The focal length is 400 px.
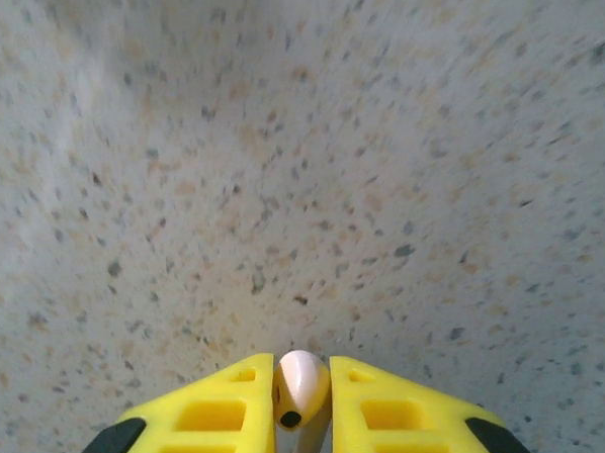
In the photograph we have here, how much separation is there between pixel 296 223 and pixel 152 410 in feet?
0.17

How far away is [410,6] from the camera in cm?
10.0

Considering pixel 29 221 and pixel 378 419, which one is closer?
pixel 378 419

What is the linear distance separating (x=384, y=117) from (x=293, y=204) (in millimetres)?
32

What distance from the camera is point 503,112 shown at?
0.336 feet

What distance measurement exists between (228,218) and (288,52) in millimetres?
44

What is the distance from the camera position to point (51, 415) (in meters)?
0.10

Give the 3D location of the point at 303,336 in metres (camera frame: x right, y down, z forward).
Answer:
(0.000, 0.029, 0.103)

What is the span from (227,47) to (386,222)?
0.196 feet

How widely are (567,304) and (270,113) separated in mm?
93

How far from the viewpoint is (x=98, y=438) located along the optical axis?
5.8 centimetres

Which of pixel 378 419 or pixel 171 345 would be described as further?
pixel 171 345

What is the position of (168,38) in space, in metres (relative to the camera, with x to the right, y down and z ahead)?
(-0.033, -0.046, 0.097)

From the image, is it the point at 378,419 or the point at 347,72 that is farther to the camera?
the point at 347,72

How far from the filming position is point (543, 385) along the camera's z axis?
0.351ft

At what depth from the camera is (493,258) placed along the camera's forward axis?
0.10 metres

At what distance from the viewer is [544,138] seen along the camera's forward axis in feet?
0.34

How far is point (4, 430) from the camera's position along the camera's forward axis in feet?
0.33

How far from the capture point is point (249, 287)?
0.10 meters

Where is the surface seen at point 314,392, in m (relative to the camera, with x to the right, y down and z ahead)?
(0.002, 0.035, 0.083)

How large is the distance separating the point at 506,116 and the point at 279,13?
0.06 metres
